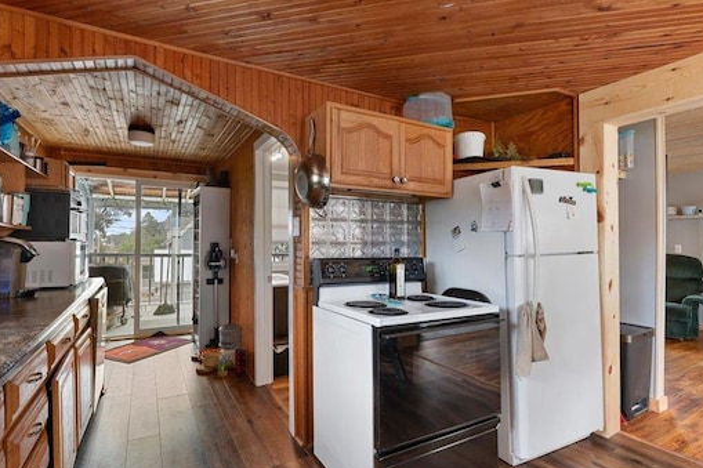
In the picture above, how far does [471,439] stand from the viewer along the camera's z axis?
1.85 metres

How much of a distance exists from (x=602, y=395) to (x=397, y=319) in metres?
1.75

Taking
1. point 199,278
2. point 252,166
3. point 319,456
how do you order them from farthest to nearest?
point 199,278 → point 252,166 → point 319,456

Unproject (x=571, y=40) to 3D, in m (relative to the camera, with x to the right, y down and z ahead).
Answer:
(1.15, -1.01, 2.03)

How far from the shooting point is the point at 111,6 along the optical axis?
5.41 feet

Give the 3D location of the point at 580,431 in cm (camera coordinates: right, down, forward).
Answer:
(141, 122, 229)

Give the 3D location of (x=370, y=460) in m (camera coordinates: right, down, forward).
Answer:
(0.08, 1.01, 1.62)

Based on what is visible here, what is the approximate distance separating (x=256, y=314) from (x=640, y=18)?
313 centimetres

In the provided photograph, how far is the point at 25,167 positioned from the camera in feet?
8.03

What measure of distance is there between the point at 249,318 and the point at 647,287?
331 cm

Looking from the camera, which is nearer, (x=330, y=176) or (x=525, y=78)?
(x=330, y=176)

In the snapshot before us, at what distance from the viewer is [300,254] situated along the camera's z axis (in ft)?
7.75

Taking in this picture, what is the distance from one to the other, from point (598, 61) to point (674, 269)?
4042 millimetres

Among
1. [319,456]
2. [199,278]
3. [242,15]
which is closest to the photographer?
[242,15]

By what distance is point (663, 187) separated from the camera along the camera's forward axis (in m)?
2.92

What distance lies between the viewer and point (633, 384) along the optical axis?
2.61 meters

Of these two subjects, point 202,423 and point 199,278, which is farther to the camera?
point 199,278

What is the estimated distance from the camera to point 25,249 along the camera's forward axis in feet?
7.22

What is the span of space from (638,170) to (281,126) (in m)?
2.78

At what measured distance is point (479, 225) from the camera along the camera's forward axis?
90.1 inches

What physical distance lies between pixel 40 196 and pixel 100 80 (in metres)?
0.97

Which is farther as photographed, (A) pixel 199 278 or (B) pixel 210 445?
(A) pixel 199 278

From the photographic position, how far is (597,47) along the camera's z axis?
2.09 m
